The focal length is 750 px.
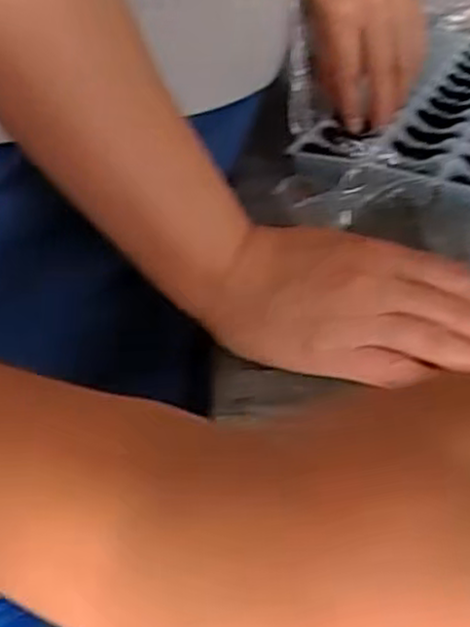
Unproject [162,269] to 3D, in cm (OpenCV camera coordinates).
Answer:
(-3.3, -2.1, 34.4)

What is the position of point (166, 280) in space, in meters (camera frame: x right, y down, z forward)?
(-0.031, -0.015, 0.348)

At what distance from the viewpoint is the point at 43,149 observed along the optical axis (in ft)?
1.02

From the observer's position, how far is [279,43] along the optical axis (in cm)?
45.6

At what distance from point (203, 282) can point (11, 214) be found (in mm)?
137

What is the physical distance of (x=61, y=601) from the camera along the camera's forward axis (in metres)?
0.15

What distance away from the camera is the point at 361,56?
1.530 feet

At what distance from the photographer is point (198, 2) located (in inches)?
15.67

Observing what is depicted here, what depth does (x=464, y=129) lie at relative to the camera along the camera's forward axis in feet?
1.59

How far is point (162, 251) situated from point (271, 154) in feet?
0.63

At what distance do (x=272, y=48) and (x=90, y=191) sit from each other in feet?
0.63

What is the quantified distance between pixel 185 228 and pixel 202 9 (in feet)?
0.48

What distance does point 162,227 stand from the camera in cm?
33.2

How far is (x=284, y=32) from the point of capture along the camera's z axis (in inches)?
17.95

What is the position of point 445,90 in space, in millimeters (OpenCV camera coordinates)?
(161, -171, 555)

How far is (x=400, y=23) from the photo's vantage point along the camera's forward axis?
44.6cm
